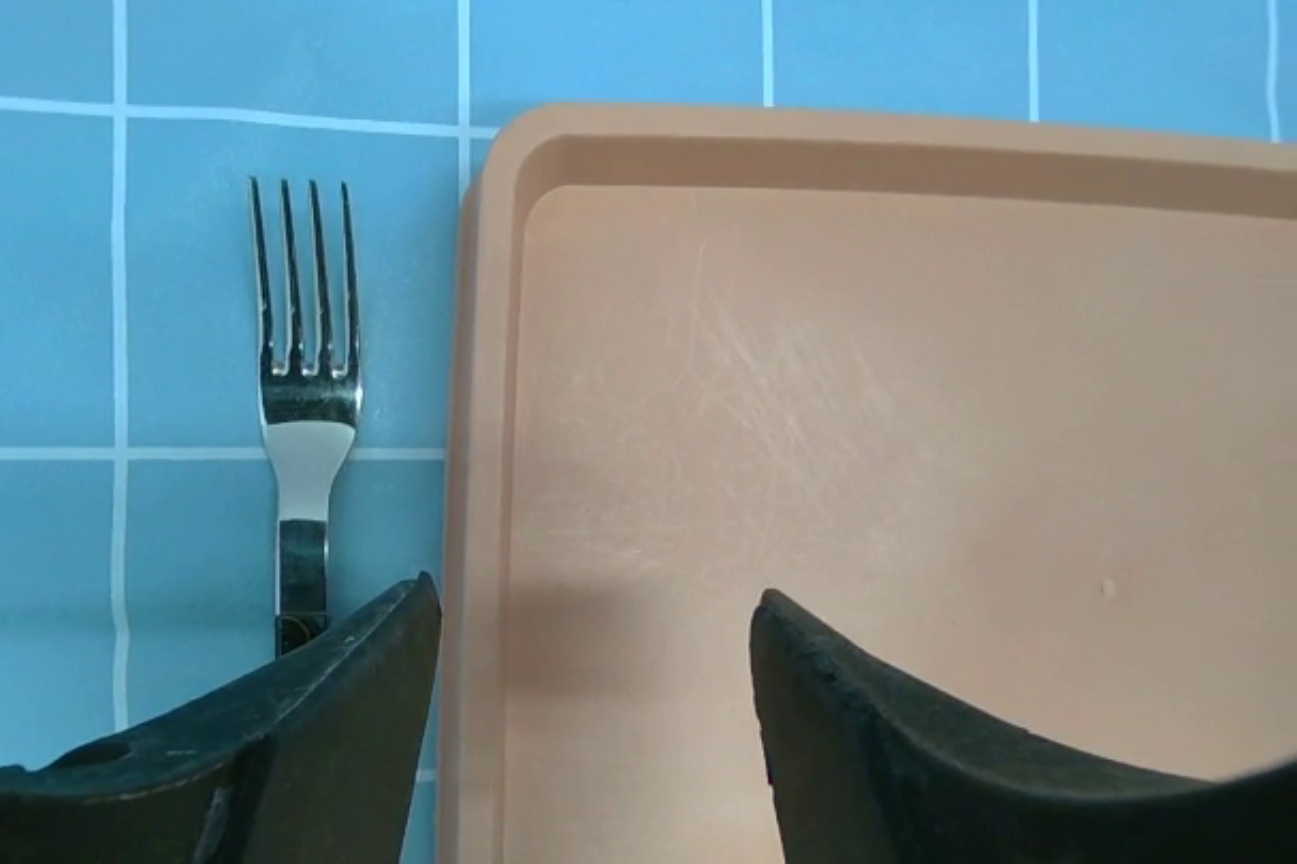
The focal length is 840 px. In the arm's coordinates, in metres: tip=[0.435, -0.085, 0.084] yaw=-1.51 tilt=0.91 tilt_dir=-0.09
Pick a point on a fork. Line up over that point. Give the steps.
Fork: pixel (308, 389)
Spot straight below the gripper: (550, 586)
Offset right in the image ≈ -0.058 m
Offset up in the image ≈ 0.048 m
Image right, in the arm's axes = (cos(yaw), sin(yaw)) = (cos(-1.51), sin(-1.51)) = (0.061, -0.998)
Image up, in the arm's axes = (-sin(yaw), cos(yaw)) = (0.998, 0.061)
Move = offset right · image right + offset up · image up = -0.058 · (0.061, -0.998) + 0.048 · (0.998, 0.061) = (0.044, 0.061) m
Target = tip + move = (0.435, -0.085) + (0.044, 0.061) = (0.479, -0.024) m
Length of the move = √(0.044² + 0.061²) = 0.075 m
Lined up to begin with (within 0.02 m)? 0.075 ≥ 0.02, so no
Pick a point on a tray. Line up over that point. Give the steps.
Tray: pixel (943, 382)
Spot straight below the gripper: (550, 586)
Offset right in the image ≈ 0.102 m
Offset up in the image ≈ 0.053 m
Image right, in the arm's axes = (cos(yaw), sin(yaw)) = (cos(-1.51), sin(-1.51)) = (0.061, -0.998)
Image up, in the arm's axes = (-sin(yaw), cos(yaw)) = (0.998, 0.061)
Move = offset right · image right + offset up · image up = 0.102 · (0.061, -0.998) + 0.053 · (0.998, 0.061) = (0.059, -0.099) m
Target = tip + move = (0.435, -0.085) + (0.059, -0.099) = (0.494, -0.184) m
Length of the move = √(0.059² + (-0.099)²) = 0.115 m
Lined up to begin with (within 0.02 m)? 0.115 ≥ 0.02, so no
